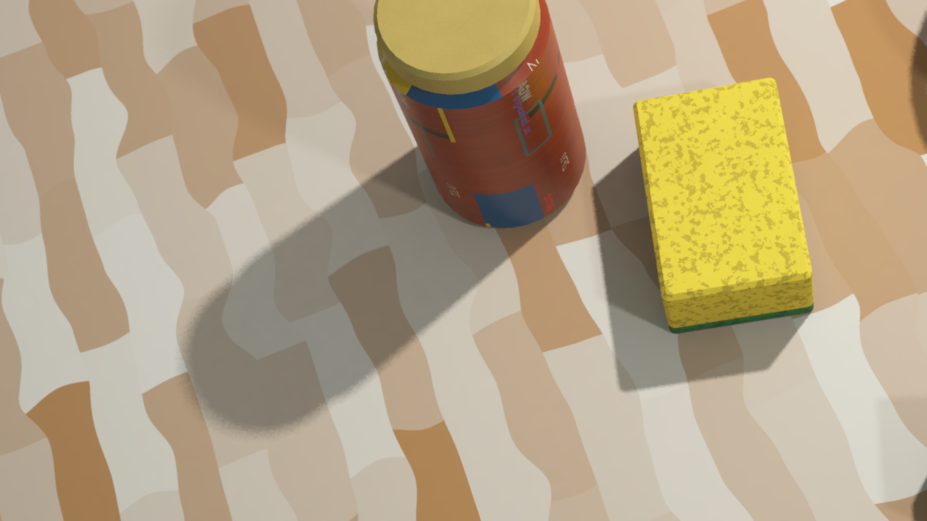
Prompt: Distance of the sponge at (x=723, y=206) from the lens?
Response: 77.9cm.

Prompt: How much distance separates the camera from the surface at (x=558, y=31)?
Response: 87.4cm.

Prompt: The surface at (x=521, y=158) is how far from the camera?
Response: 77.7cm.

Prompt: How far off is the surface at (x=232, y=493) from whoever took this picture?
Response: 81.1cm.

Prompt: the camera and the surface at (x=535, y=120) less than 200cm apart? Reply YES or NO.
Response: YES.

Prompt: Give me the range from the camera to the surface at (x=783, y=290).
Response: 77.0cm.

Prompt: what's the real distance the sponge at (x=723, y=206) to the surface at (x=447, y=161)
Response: 11.6cm.

